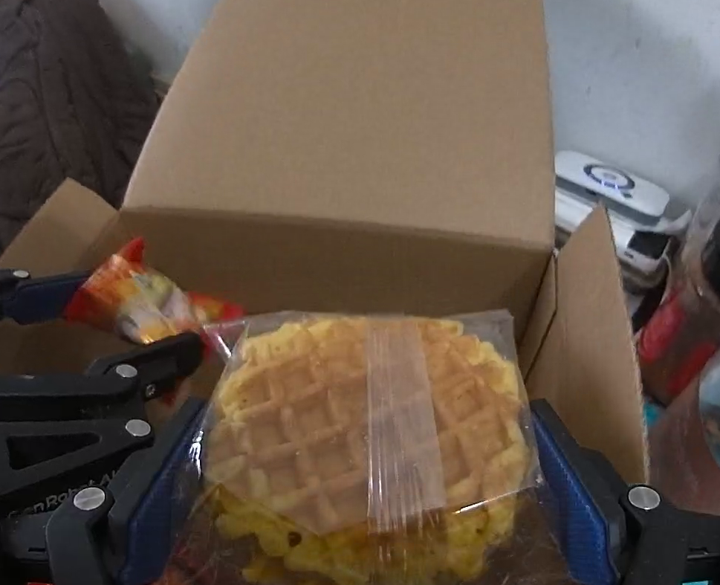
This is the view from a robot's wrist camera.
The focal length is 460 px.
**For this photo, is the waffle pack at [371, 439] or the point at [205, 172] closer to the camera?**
The waffle pack at [371, 439]

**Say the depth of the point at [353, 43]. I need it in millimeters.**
Around 234 mm

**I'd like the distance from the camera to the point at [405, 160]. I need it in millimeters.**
Around 210 mm

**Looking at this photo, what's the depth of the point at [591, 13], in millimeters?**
Around 250 mm

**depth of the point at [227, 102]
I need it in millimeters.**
Around 240 mm

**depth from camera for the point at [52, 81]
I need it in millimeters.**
Around 520 mm

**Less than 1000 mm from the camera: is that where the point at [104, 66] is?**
Yes

